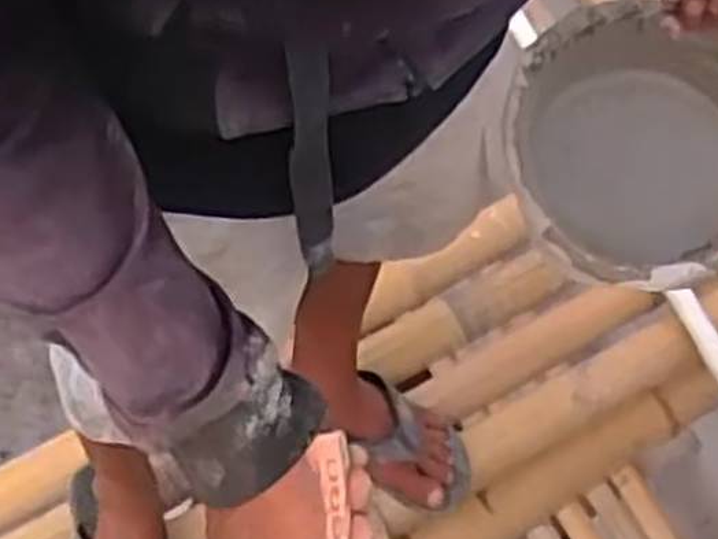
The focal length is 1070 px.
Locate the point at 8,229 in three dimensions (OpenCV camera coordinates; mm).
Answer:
(-138, -16, 436)

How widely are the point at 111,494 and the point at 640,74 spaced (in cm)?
65.4

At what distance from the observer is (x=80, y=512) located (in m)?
1.209

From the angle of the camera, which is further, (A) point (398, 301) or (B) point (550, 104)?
(A) point (398, 301)

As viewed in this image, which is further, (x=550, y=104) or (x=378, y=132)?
(x=550, y=104)

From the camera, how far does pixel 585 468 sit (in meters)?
1.396

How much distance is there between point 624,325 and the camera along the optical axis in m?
1.316

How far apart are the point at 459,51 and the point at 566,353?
2.575 feet

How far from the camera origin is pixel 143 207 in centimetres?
46.6

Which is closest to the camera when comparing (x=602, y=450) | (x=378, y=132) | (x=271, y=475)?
(x=271, y=475)

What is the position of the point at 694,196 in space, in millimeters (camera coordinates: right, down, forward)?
(286, -62, 889)

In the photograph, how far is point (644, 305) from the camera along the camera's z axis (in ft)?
4.377

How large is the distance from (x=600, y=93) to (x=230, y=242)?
1.306 feet

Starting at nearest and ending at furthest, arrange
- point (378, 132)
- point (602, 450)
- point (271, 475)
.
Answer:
point (271, 475)
point (378, 132)
point (602, 450)

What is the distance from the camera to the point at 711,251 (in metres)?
0.802

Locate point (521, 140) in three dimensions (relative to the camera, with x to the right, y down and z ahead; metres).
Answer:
(0.127, -0.101, 0.821)

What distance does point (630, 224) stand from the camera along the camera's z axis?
89.3 centimetres

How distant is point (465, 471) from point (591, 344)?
0.238m

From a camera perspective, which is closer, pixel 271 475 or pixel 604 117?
pixel 271 475

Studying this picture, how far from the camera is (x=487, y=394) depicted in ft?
4.262

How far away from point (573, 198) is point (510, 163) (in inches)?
4.18

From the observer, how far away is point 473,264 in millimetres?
1383

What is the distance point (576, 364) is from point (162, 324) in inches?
35.56
